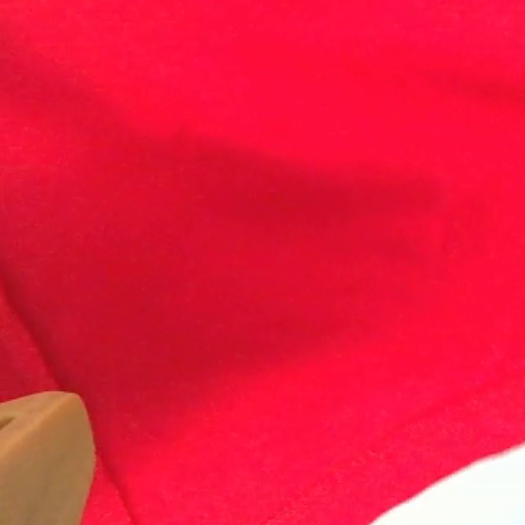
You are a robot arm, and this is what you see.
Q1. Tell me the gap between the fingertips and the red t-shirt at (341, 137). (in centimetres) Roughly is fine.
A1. approx. 10 cm

